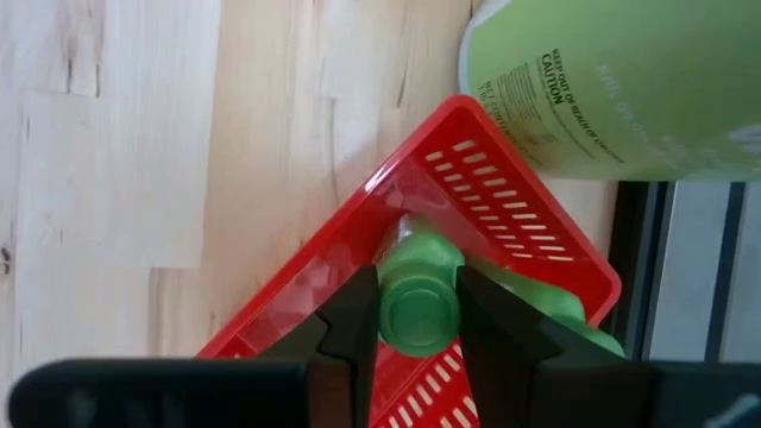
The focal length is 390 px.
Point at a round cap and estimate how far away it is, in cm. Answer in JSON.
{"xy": [419, 301], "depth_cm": 9.5}
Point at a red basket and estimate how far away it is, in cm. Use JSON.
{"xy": [456, 177], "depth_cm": 18.3}
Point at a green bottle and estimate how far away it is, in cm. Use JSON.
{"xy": [421, 259], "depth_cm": 10.3}
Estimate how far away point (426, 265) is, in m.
0.101
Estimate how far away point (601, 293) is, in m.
0.164
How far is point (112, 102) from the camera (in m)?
0.160
